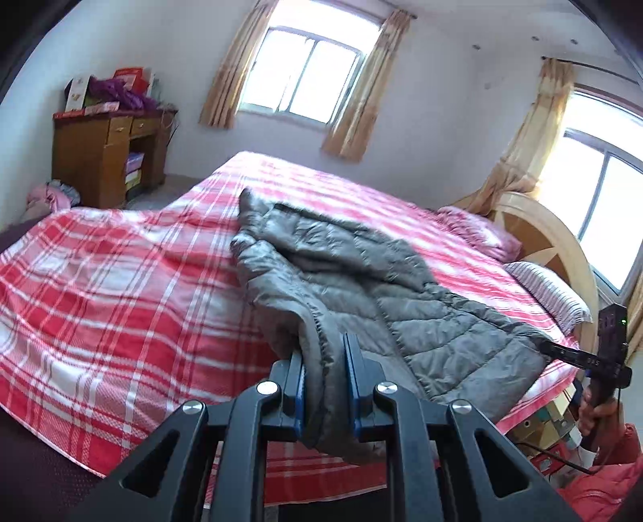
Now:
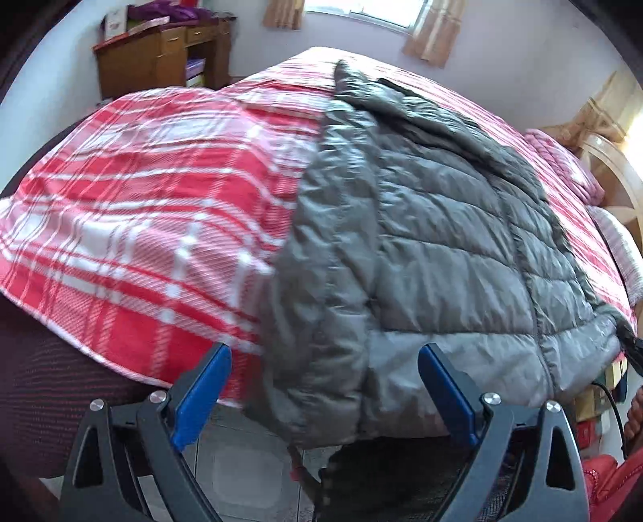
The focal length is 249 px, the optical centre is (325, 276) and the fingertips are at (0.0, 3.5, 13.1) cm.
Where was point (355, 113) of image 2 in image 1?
[254, 252]
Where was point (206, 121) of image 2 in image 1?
[133, 272]
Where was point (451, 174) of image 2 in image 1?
[330, 292]
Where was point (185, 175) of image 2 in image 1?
[121, 335]
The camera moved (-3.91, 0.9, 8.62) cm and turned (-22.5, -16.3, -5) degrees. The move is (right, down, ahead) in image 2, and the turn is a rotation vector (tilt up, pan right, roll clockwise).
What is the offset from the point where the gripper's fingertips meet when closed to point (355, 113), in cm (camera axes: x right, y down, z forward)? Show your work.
Match in image 1: (254, 252)
Lens distortion: too large to triangulate
Depth by eye: about 25.4 cm
Right of the camera: about 3.7 cm
Down from the camera: about -19.8 cm
From the fingertips = (right, down, depth) - fingertips = (3.7, -19.8, 25.4) - (0.0, 3.5, 13.1) = (3.7, -23.3, 12.3) cm
If I closed now, would that point be between the fingertips? no
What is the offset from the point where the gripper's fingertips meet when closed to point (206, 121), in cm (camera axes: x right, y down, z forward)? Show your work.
Match in image 1: (133, 272)
Lens distortion: too large to triangulate
Depth by eye: about 21.2 cm
Right of the camera: about -13.1 cm
Down from the camera: about -17.1 cm
From the fingertips = (right, down, depth) - fingertips = (-13.1, -17.1, 21.2) - (0.0, 3.5, 13.1) = (-13.1, -20.6, 8.1) cm
If I closed now, would that point be between the fingertips? no
